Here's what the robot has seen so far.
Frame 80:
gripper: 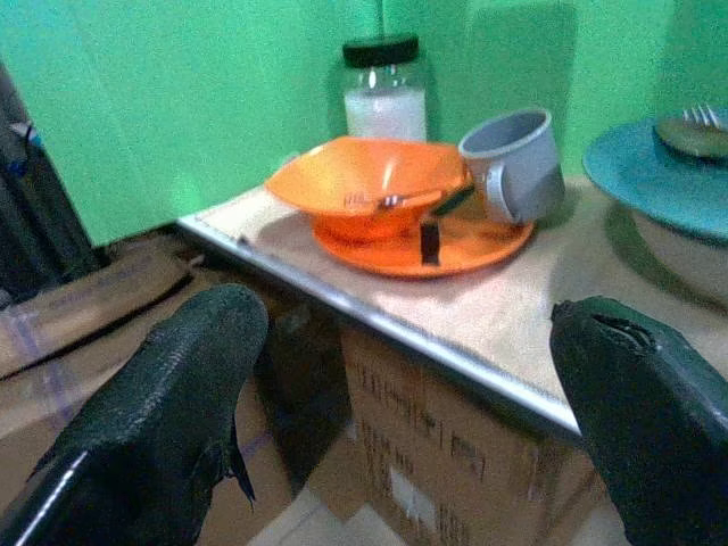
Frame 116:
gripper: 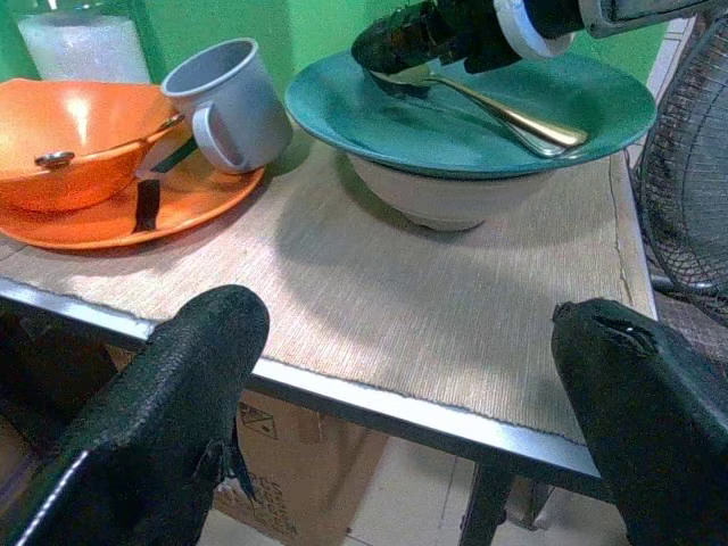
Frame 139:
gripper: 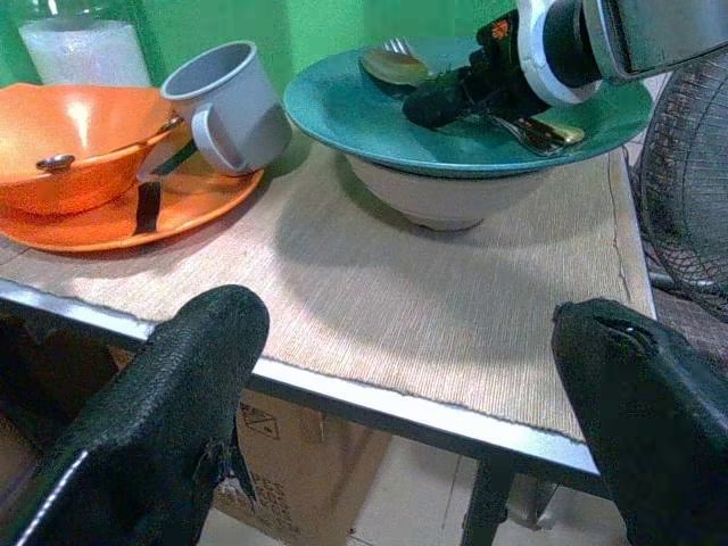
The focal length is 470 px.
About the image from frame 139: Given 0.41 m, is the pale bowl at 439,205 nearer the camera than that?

Yes

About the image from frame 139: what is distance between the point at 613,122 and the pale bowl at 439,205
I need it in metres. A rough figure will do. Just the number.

0.10

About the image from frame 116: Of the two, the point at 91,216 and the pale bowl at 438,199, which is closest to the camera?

pale bowl at 438,199

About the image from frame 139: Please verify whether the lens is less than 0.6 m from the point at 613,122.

Yes

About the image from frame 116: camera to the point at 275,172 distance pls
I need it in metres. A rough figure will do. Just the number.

0.37

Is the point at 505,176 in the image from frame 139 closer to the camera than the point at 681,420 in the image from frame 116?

No

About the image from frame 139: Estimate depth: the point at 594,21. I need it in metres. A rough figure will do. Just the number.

0.19

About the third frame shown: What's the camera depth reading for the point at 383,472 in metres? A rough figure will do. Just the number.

0.83

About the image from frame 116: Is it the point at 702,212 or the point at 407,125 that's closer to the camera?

point at 407,125

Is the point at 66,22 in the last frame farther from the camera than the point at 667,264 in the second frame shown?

No

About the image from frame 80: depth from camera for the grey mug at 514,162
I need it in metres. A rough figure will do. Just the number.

0.36

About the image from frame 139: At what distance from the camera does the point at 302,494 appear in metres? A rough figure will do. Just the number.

0.62

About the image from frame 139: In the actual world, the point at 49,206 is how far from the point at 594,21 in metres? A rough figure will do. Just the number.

0.33

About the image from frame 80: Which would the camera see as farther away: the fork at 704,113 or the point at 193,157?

point at 193,157

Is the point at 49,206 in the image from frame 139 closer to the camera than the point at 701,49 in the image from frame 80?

Yes

